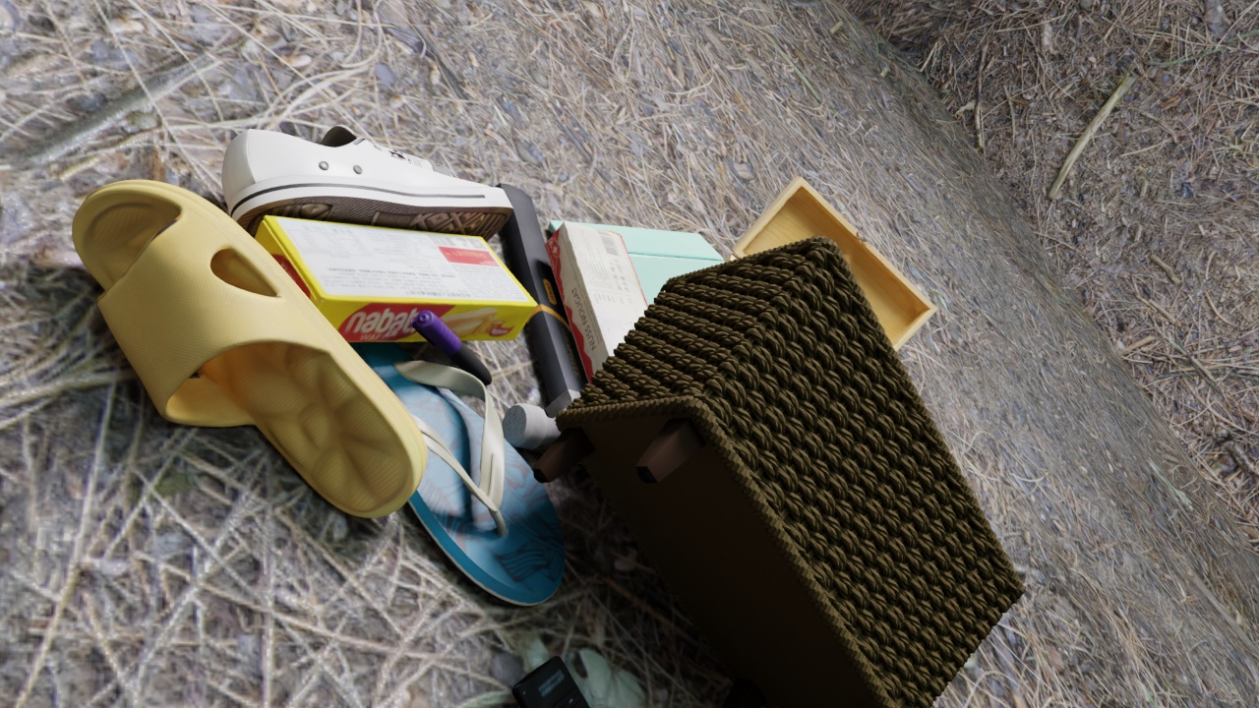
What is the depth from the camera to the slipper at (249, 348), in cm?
54.0
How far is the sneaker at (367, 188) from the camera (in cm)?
72.3
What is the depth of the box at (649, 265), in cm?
94.1
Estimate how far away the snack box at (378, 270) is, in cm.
67.3
